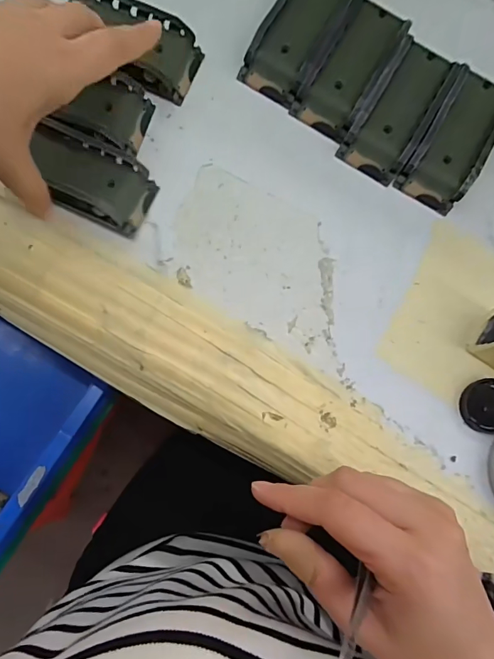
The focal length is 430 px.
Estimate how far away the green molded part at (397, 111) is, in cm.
29.0
